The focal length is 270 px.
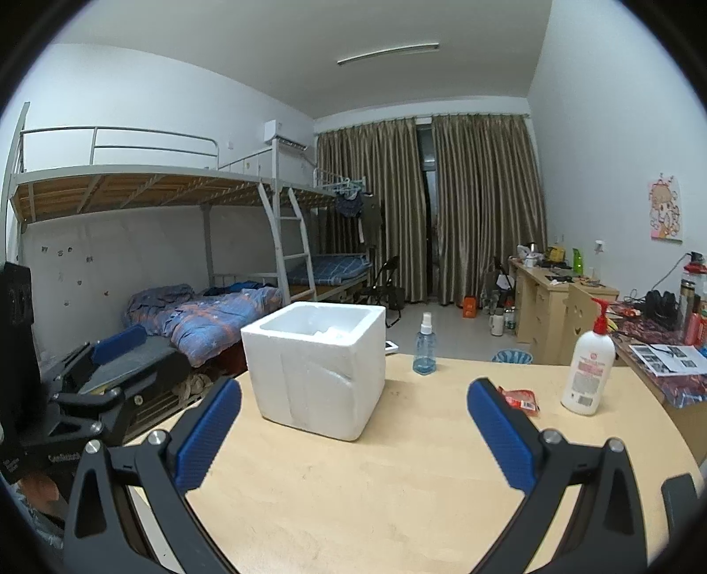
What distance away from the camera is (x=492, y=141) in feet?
9.256

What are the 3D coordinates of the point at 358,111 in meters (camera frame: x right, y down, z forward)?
(0.072, -2.946, 3.489)

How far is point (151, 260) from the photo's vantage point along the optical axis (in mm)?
1851

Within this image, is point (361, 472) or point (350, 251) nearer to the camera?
point (361, 472)

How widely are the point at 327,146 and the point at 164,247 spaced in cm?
298.5

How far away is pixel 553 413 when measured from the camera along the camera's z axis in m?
0.340

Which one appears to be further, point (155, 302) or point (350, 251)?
point (350, 251)

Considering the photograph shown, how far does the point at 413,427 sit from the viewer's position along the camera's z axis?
378 millimetres

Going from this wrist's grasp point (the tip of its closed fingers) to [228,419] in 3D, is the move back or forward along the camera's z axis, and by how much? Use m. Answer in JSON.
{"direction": "back", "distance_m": 0.037}

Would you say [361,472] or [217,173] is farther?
[217,173]

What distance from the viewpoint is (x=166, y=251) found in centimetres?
198.0

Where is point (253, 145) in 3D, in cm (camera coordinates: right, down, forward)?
(-122.8, -190.6, 277.2)

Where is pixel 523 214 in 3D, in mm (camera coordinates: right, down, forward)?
(2217, -1128, 2909)

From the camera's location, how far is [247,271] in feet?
9.686

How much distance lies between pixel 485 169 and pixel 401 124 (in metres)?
1.348

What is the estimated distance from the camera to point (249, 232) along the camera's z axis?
2939 millimetres

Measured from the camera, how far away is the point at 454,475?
0.273m

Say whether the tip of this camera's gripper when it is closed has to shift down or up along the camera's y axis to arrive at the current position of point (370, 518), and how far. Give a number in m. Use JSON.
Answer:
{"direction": "down", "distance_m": 0.200}

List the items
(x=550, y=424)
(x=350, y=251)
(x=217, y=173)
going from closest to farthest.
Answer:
(x=550, y=424) → (x=217, y=173) → (x=350, y=251)

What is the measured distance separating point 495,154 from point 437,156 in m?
0.812

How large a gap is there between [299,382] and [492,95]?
4.272 m

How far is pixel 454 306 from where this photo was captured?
11.751 feet

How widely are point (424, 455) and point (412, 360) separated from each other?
0.295 meters

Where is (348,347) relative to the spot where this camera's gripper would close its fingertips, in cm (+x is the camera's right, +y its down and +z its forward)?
(-0.7, 1.8, 18.6)

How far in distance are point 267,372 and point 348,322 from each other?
172 mm

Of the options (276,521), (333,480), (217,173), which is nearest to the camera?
(276,521)

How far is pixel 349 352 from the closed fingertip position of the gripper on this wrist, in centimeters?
19.0
